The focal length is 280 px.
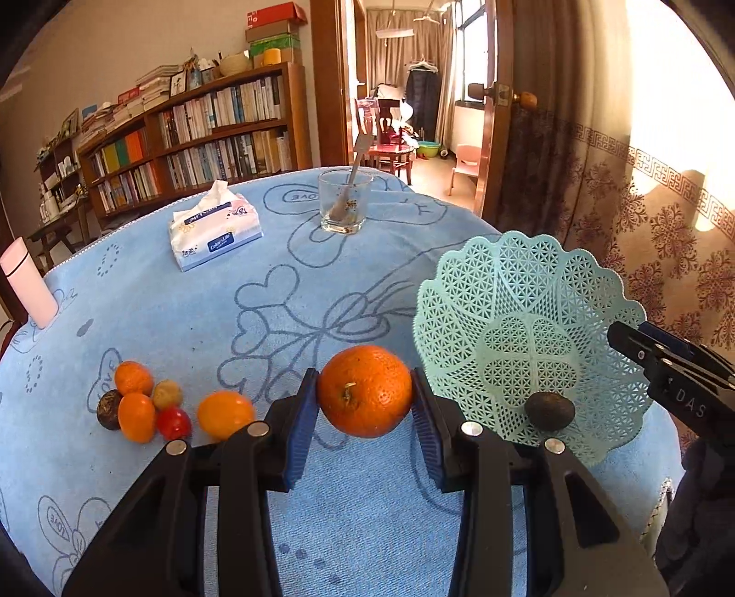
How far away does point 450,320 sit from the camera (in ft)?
0.756

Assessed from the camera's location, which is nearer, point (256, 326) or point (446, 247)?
point (256, 326)

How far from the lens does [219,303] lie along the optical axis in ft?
0.897

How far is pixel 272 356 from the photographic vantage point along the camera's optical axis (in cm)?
22.8

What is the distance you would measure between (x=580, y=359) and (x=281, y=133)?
4.157 feet

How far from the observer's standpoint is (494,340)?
9.03 inches

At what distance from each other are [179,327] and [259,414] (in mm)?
141

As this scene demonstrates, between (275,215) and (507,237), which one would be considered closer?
(507,237)

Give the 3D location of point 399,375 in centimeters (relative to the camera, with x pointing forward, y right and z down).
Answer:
(10.3, 1.3, 2.7)

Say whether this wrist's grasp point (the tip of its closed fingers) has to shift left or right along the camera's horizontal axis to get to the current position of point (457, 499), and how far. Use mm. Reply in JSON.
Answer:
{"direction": "right", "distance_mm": 60}

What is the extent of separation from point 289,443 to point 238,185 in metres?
0.503

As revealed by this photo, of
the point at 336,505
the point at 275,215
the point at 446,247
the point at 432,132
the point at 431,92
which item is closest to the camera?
the point at 336,505

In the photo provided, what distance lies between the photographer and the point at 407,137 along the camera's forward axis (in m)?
2.857

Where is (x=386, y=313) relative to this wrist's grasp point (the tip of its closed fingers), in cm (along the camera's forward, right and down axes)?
(13.4, 2.1, -2.5)

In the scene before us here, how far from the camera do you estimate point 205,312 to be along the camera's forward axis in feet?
0.866

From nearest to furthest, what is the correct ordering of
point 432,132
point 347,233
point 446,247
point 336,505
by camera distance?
1. point 336,505
2. point 446,247
3. point 347,233
4. point 432,132

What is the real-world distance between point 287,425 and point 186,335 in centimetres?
22.5

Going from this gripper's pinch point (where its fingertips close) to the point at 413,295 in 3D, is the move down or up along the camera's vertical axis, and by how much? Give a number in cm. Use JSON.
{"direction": "up", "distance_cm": 4.2}

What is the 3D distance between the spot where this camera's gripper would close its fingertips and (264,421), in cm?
5.9

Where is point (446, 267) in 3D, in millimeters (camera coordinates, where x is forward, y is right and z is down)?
(233, 70, -30)

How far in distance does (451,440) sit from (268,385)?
171mm

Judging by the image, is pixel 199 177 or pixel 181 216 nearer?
pixel 181 216

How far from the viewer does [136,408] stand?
0.505 feet

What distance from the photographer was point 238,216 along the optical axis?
0.334 metres

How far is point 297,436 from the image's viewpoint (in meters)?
0.079

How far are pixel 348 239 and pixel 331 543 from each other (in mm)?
320

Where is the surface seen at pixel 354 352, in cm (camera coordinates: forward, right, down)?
(10.9, -0.4, 1.9)
